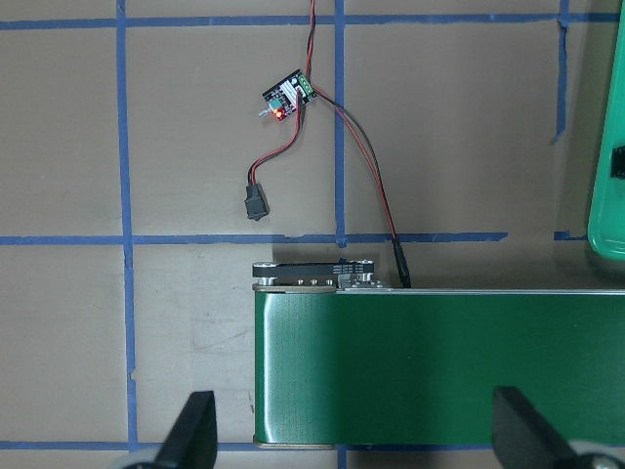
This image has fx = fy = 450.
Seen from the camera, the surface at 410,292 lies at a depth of 0.436 m.
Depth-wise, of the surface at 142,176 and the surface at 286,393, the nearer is the surface at 286,393.
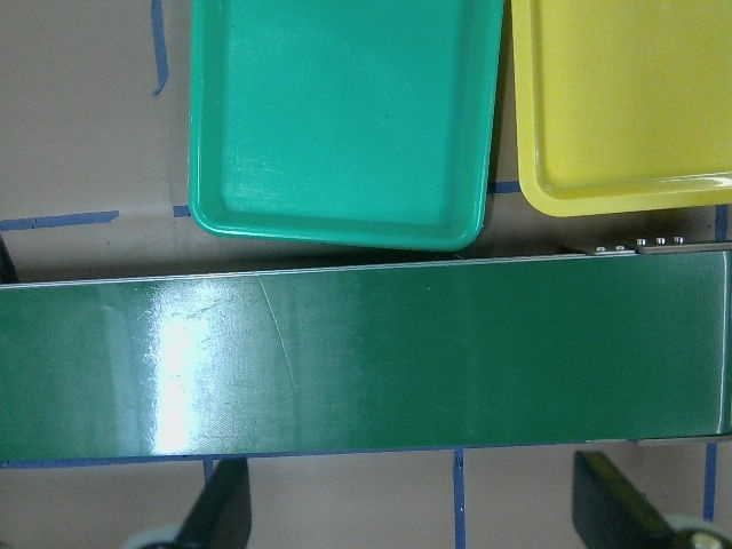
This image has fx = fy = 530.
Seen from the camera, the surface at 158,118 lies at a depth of 0.474 m.
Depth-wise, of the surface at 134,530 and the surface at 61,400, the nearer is the surface at 61,400.
